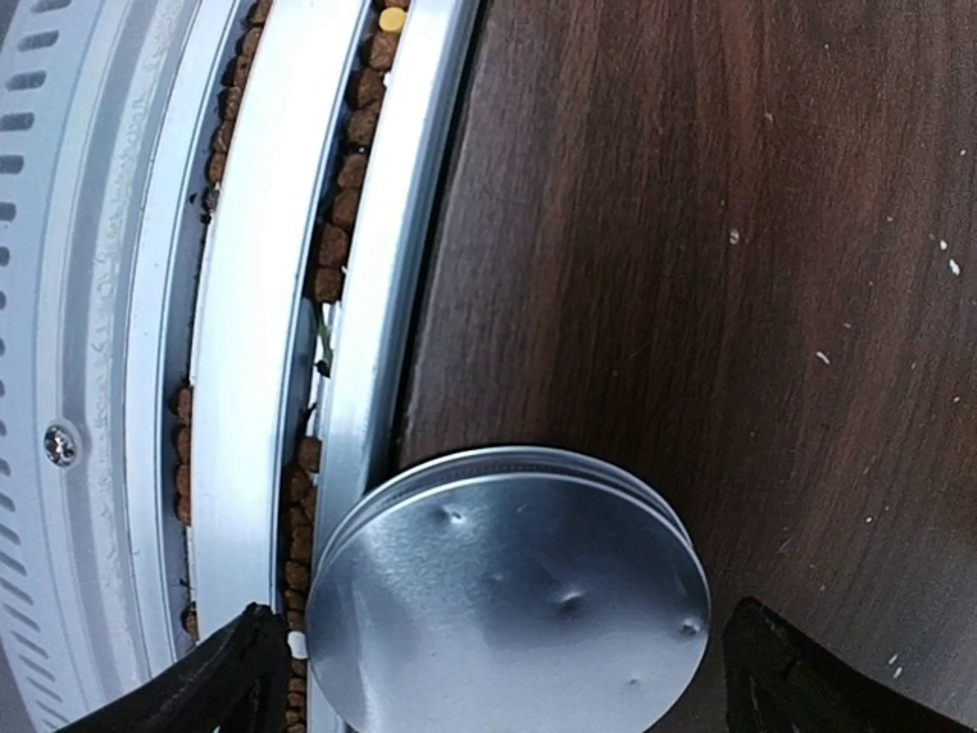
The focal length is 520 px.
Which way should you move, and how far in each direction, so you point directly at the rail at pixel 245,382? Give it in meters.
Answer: left by 0.052 meters / up by 0.045 meters
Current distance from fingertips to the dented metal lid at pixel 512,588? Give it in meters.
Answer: 0.017 meters
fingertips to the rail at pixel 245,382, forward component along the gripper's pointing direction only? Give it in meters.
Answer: 0.022 meters
